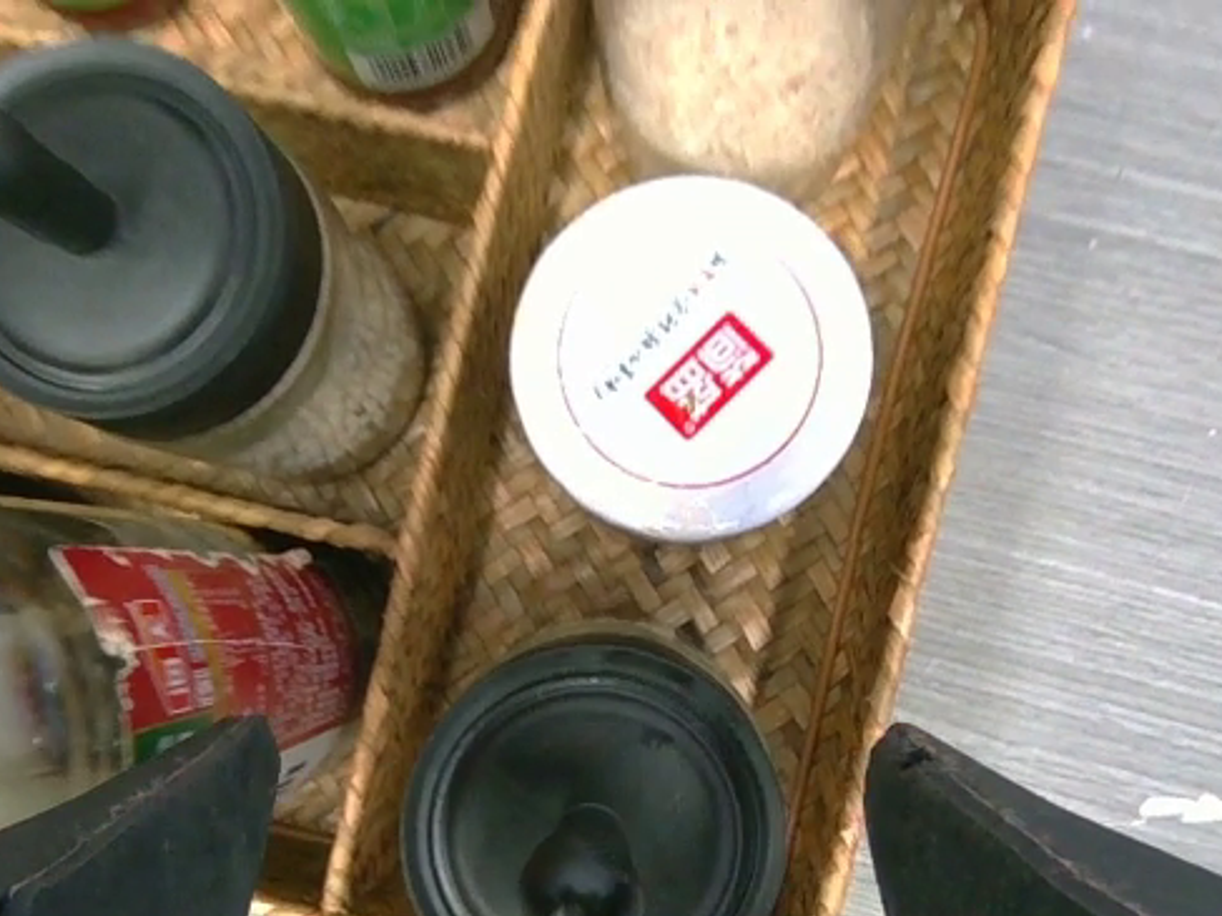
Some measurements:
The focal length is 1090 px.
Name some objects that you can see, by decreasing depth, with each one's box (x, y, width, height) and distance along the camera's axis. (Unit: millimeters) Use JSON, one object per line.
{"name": "white lidded jar", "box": [595, 0, 316, 198], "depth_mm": 238}
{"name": "white lidded jar", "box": [512, 176, 361, 366], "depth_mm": 182}

